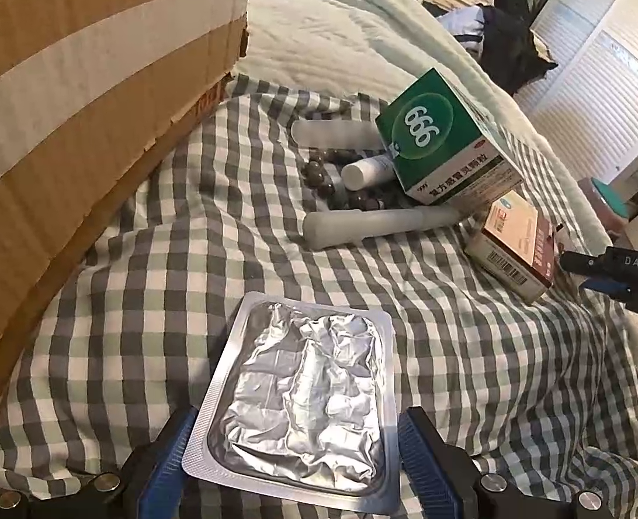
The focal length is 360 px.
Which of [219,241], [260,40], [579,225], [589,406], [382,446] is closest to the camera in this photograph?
[382,446]

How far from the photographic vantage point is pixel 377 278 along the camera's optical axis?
21.9 centimetres

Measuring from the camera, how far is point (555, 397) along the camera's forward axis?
220mm

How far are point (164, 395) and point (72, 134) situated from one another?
4.35 inches

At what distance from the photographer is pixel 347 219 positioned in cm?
22.4

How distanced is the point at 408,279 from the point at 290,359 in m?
0.14

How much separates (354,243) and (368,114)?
0.15 meters

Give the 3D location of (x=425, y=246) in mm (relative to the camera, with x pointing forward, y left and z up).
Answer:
(263, -81, 12)

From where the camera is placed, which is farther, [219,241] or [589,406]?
[589,406]

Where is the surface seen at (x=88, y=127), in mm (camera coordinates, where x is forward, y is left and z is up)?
(107, 84, 53)

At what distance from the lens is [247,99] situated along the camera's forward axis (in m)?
0.27

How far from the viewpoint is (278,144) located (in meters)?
0.27

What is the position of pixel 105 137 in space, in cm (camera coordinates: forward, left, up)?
(12.1, 8.5, 5.3)

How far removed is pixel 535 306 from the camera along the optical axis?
0.819 feet

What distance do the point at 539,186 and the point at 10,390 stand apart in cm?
51.6

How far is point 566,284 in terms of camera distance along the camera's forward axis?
279 mm

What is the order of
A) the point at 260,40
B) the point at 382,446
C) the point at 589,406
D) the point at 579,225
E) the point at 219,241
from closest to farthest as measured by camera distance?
the point at 382,446 → the point at 219,241 → the point at 589,406 → the point at 260,40 → the point at 579,225

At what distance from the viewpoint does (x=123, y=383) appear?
0.13 meters

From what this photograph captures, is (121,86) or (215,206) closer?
(121,86)

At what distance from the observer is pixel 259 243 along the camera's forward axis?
201 millimetres

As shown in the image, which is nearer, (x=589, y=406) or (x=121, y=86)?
(x=121, y=86)

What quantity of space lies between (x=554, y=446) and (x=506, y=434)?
45mm

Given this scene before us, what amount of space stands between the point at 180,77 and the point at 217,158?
7.9 cm
